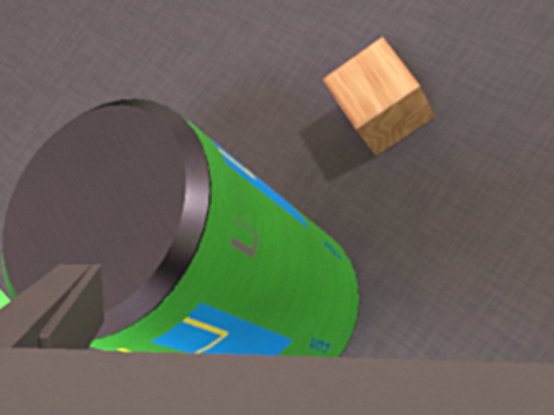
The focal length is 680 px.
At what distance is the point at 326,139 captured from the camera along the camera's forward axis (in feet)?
0.96

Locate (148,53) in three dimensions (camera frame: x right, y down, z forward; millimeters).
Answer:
(-69, -82, 358)

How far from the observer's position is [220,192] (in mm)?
169

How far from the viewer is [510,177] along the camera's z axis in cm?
25.5

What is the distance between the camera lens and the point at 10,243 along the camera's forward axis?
0.594 feet

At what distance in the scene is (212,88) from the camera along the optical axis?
33.1cm

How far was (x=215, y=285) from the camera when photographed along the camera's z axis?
172mm

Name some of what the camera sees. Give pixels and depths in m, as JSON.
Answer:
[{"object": "can", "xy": [177, 240], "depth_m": 0.159}, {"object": "cube", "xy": [379, 96], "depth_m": 0.257}]

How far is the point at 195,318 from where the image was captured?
0.572 feet

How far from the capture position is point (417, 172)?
10.69 inches
